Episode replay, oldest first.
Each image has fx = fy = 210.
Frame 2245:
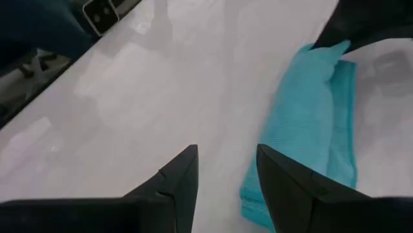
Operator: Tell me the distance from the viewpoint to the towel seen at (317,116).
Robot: Around 176 mm
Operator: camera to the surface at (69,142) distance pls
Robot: Around 225 mm
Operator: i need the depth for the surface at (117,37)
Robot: Around 299 mm
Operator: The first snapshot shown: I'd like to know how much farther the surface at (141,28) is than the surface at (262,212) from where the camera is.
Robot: Around 147 mm
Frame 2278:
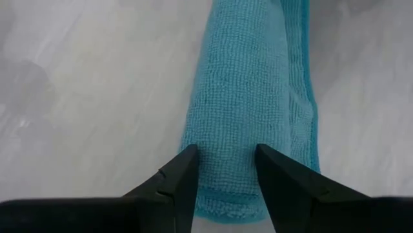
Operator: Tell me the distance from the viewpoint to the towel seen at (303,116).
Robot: Around 141 mm
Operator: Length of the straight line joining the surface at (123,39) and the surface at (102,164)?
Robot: Around 100 mm
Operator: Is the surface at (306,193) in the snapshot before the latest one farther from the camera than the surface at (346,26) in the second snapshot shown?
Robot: No
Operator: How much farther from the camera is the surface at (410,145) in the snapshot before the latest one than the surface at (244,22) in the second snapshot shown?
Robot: 71 mm
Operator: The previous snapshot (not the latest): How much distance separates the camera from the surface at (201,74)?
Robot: Around 260 mm
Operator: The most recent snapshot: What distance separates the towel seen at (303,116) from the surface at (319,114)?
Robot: Around 23 mm
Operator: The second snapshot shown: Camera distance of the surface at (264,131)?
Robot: Around 113 mm
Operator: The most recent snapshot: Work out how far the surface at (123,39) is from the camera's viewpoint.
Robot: Around 173 mm
